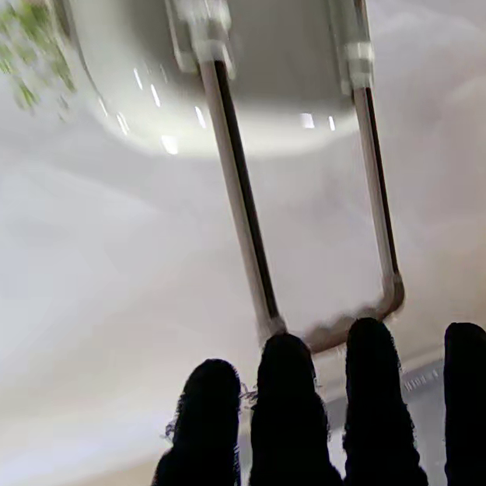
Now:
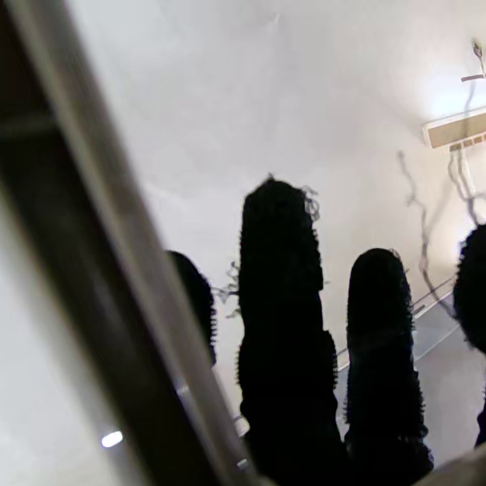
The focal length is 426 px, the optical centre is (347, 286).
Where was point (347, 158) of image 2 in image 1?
[471, 209]
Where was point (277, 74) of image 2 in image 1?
[437, 153]
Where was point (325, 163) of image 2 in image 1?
[457, 211]
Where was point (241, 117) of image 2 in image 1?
[413, 177]
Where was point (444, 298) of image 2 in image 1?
out of view
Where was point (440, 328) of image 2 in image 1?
out of view
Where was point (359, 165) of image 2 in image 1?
[479, 215]
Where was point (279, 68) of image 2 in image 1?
[439, 150]
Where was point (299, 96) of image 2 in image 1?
[448, 167]
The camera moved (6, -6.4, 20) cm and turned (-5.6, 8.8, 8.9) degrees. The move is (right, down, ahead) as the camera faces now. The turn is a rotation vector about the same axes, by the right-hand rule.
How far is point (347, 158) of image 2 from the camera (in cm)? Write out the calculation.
Same point in image 1: (471, 209)
Lens distortion: small
Without the rotation = (471, 209) rotated by (5.6, -8.8, -8.9) degrees = (389, 155)
Shift in x = 389 - 347 = 42 px
Pixels from centre = 389 - 347 = 42 px
Depth = (focal length * move right - pixels from centre * move ahead) / shift = (426 * 6 - 42 * 20) / 42 = (2556 - 840) / 42 = 1716 / 42 = 40.9 cm
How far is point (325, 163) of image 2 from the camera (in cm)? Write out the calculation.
Same point in image 1: (457, 211)
Lens distortion: small
Without the rotation = (457, 211) rotated by (5.6, -8.8, -8.9) degrees = (375, 159)
Shift in x = 375 - 325 = 50 px
Pixels from centre = 375 - 347 = 28 px
Depth = (focal length * move right - pixels from centre * move ahead) / shift = (426 * 6 - 28 * 20) / 50 = (2556 - 560) / 50 = 1996 / 50 = 39.9 cm
